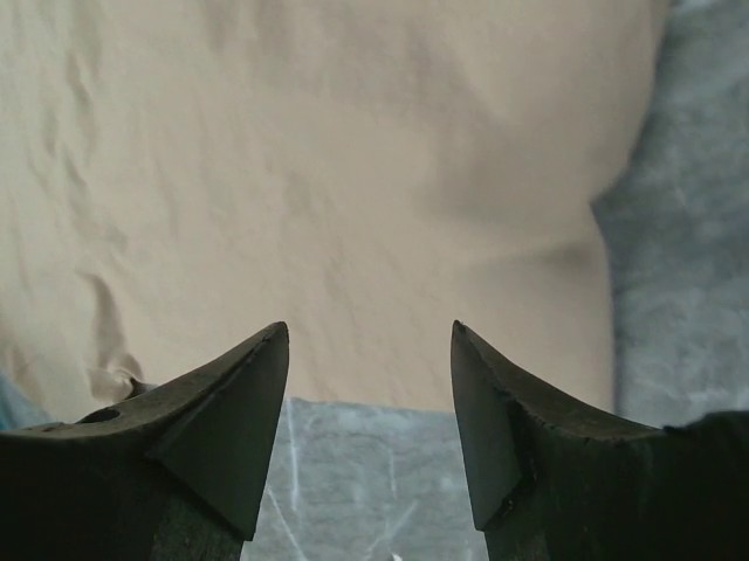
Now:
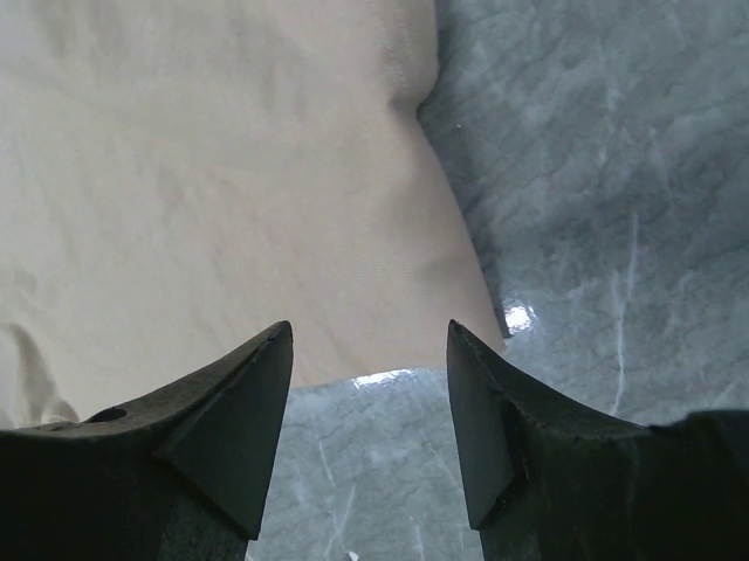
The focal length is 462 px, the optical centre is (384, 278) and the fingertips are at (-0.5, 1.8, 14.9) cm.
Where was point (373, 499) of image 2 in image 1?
[432, 517]
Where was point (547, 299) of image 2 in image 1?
[666, 394]
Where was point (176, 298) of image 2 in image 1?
[276, 296]
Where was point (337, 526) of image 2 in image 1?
[388, 530]
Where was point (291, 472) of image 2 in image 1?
[354, 474]
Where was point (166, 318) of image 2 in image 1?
[261, 310]
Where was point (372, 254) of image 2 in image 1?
[498, 311]
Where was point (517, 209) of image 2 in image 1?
[663, 308]
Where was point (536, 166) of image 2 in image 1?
[697, 276]
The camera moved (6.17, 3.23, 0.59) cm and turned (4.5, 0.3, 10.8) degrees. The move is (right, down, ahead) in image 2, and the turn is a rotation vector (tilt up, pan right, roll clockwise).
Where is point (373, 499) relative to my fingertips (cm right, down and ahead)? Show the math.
Same point in image 1: (432, 517)
Lens distortion: small
Without the rotation = (432, 517) rotated by (-4.5, -0.3, -10.8) degrees = (481, 551)
Shift in x = 481 - 373 = 108 px
Pixels from centre = 481 - 384 = 97 px
Depth = (focal length × move right - pixels from centre × move ahead) / shift = (462 × 6.17 - 97 × 0.59) / 108 = (2850.54 - 57.23) / 108 = 2793.31 / 108 = 25.9 cm
Right of the camera ≈ -0.6 cm
Down from the camera ≈ 12.5 cm
From the fingertips = (right, down, depth) - fingertips = (-0.6, 12.5, 25.9) - (-0.5, 1.8, 14.9) = (-0.1, 10.7, 11.0) cm
Between the fingers? no
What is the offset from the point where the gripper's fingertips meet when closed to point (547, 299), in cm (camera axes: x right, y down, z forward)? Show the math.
Same point in image 1: (666, 394)
Lens distortion: small
Without the rotation = (666, 394) rotated by (-4.5, -0.3, -10.8) degrees = (688, 377)
Shift in x = 688 - 547 = 141 px
Pixels from centre = 688 - 384 = 304 px
Depth = (focal length × move right - pixels from centre × move ahead) / shift = (462 × 6.17 - 304 × 0.59) / 141 = (2850.54 - 179.36) / 141 = 2671.18 / 141 = 18.9 cm
Right of the camera = (x - centre x) × depth / focal length = (547 - 384) × 18.9 / 462 = 6.7 cm
Down from the camera = (y - centre y) × depth / focal length = (299 - 278) × 18.9 / 462 = 0.9 cm
From the fingertips = (right, down, depth) - fingertips = (6.7, 0.9, 18.9) - (-0.5, 1.8, 14.9) = (7.2, -0.9, 4.0) cm
Between the fingers? no
